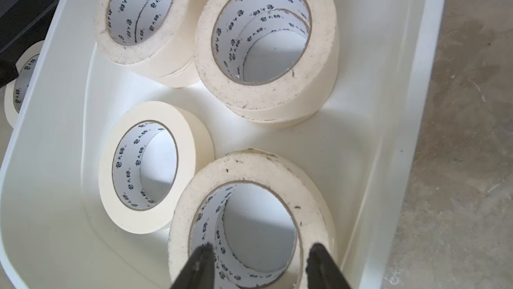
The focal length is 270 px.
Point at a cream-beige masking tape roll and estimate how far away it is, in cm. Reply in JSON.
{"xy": [140, 206], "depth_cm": 26.2}
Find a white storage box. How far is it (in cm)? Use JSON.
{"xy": [87, 272], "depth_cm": 24.4}
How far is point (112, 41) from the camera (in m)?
0.259
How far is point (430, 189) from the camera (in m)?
0.210
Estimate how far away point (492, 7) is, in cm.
22.1
